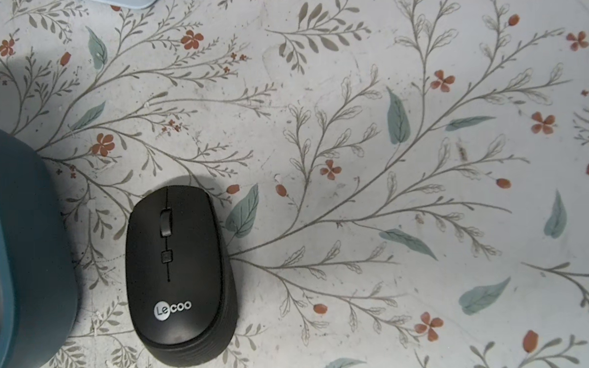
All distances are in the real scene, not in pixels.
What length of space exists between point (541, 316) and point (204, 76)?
0.248 m

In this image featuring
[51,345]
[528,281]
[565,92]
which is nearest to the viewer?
[51,345]

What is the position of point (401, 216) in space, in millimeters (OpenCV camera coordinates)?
(65, 19, 208)

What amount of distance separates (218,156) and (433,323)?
16.3 cm

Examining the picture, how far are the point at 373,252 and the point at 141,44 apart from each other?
0.206 m

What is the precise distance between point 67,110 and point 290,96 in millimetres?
157

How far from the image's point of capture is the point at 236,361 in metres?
0.192

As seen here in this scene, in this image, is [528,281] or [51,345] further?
[528,281]

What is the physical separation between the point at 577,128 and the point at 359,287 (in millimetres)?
158

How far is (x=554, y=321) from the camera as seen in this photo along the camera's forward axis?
192 mm

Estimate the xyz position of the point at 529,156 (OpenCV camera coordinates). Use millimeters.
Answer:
(141, -14, 212)

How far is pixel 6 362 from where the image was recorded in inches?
5.28

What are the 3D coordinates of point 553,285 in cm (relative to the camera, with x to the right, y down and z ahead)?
(14.7, 5.5, 19.6)

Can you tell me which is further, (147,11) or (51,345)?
(147,11)

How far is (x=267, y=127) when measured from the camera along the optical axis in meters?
0.223

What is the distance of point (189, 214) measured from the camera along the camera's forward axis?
190mm

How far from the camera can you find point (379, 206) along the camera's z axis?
0.209m

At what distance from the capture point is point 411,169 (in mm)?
213

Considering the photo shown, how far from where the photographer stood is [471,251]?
0.202 metres

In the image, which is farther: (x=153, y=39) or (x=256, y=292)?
(x=153, y=39)

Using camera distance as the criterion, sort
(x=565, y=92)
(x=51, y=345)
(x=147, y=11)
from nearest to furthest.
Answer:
(x=51, y=345) < (x=565, y=92) < (x=147, y=11)

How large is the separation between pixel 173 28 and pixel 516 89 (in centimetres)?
22.8

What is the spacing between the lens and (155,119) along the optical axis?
0.226 m
